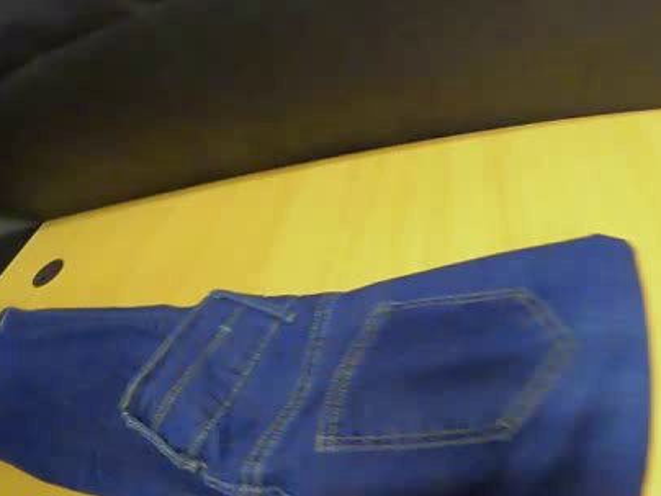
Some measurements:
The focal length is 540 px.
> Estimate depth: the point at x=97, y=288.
55.1cm
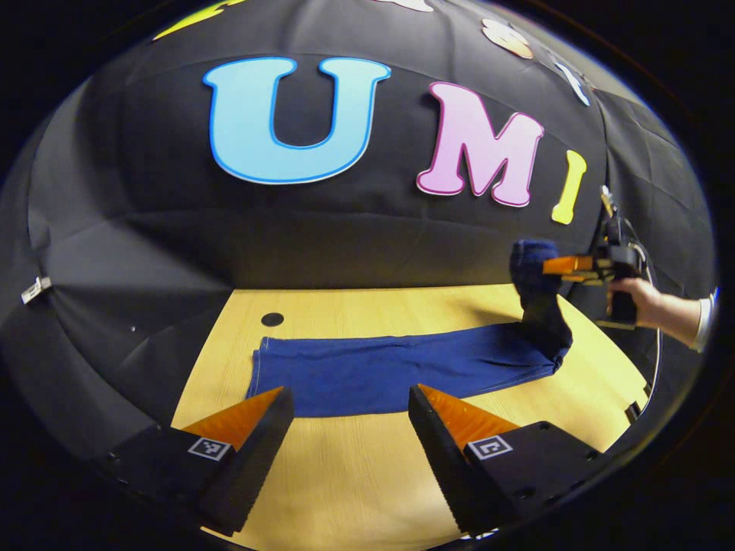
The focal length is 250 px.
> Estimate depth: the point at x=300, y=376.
38.7cm
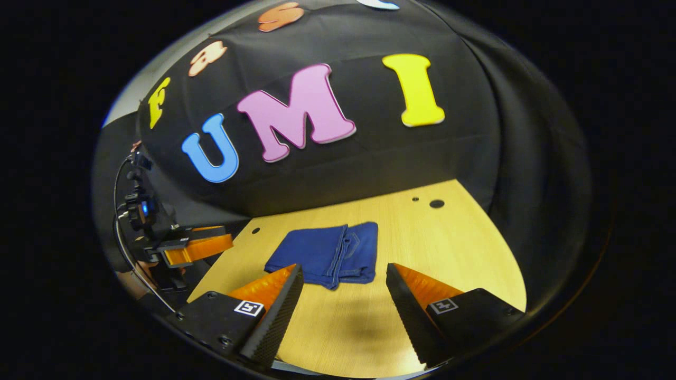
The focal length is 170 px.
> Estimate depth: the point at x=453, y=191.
53.1cm
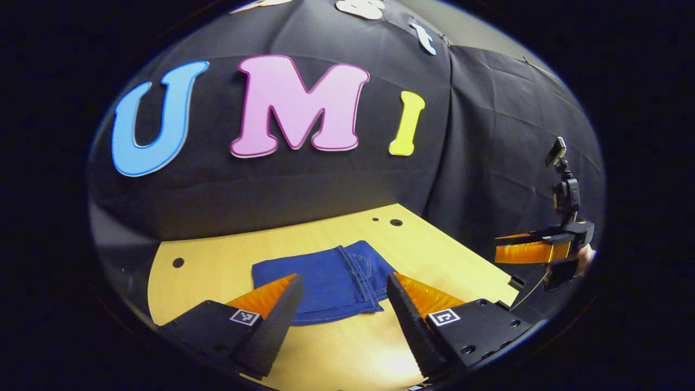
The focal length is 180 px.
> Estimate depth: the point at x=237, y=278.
31.6cm
